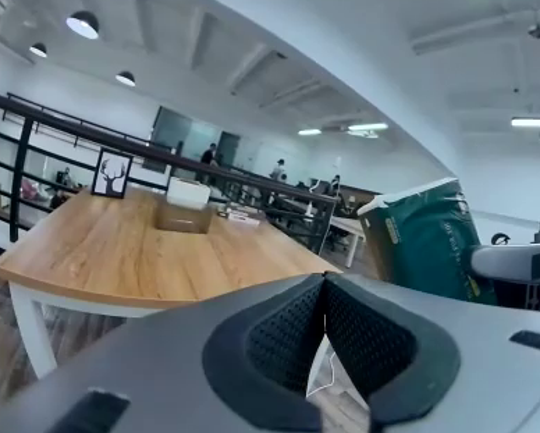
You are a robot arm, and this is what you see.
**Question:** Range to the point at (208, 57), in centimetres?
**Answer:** 467.9

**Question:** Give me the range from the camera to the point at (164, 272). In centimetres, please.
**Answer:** 54.3

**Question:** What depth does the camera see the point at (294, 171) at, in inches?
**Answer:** 262.7

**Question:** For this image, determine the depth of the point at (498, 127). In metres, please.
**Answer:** 2.514

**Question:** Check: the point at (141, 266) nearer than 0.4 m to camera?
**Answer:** no

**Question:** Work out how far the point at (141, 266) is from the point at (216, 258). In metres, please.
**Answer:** 0.244

